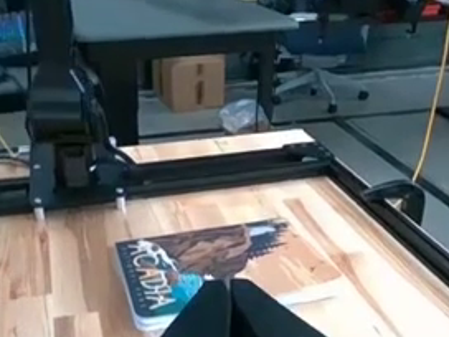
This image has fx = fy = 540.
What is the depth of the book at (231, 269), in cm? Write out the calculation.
Actual size: about 21.9 cm
Edges: (126, 288), (318, 254)
Apparent size = sqrt((318 - 126)^2 + (288 - 254)^2) = 195 px
Depth = focal length * actual size / apparent size = 540 * 21.9 / 195 = 60.6 cm
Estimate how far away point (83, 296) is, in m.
0.55
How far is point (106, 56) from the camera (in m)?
1.01
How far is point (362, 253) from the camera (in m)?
0.61
